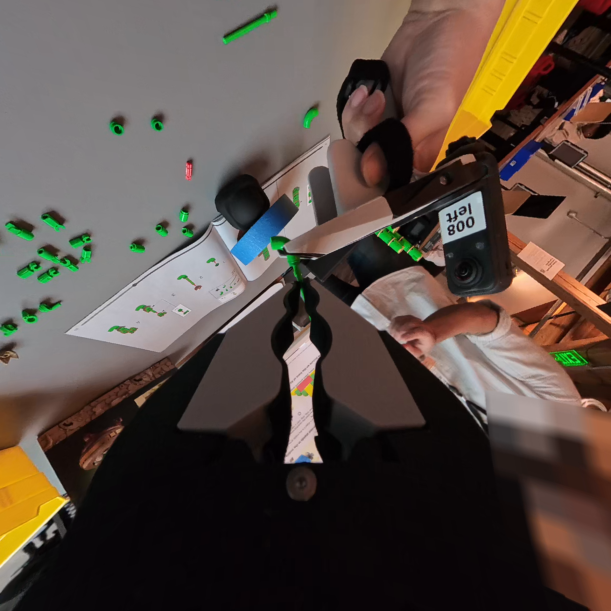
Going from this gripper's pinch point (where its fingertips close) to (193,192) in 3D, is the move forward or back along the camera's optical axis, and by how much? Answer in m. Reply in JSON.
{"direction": "forward", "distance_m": 0.104}

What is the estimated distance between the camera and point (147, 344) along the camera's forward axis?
392mm

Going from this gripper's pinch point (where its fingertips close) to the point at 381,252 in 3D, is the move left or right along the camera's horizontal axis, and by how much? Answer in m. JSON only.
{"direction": "right", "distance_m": 0.267}

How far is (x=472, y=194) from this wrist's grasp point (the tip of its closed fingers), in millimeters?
162

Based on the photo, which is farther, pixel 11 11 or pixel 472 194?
pixel 472 194

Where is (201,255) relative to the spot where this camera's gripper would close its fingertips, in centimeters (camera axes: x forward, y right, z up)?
(17.0, -12.9, 5.0)

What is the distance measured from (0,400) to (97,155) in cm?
29.0

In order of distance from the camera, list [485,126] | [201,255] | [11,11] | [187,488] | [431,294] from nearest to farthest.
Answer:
[187,488]
[11,11]
[201,255]
[485,126]
[431,294]

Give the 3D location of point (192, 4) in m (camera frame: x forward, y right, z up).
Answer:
(0.160, -0.070, 0.188)

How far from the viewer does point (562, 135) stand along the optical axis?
2.835m

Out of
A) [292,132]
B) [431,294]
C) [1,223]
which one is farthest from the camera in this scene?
[431,294]

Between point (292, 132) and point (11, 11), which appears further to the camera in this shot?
point (292, 132)

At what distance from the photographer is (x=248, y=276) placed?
0.455 m

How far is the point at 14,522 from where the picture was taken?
28.2cm

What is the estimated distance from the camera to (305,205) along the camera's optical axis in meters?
0.424

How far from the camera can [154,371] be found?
44.3 centimetres

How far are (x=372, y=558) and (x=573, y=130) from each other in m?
4.397

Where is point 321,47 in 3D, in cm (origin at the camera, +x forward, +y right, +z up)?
(24.3, 1.6, 24.4)

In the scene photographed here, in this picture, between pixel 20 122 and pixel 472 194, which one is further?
pixel 472 194

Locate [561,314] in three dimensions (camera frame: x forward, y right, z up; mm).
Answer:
(4381, 4376, -155)

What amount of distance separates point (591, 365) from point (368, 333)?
4.819 meters

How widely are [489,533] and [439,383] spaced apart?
0.037 m

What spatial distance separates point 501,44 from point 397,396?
1.993ft

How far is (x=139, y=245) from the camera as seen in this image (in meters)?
0.252

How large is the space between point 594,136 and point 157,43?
14.814 feet

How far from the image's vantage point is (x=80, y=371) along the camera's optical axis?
1.082 feet

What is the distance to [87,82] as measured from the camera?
0.152 metres
